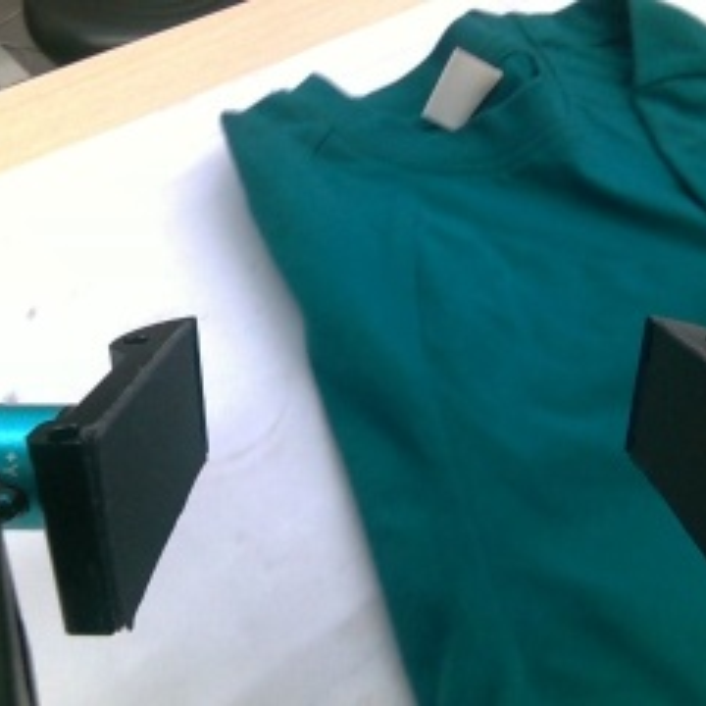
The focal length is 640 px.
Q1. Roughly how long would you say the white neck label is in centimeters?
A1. about 2.8 cm

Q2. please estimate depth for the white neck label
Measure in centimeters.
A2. about 23.9 cm

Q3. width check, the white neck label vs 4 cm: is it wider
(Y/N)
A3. N

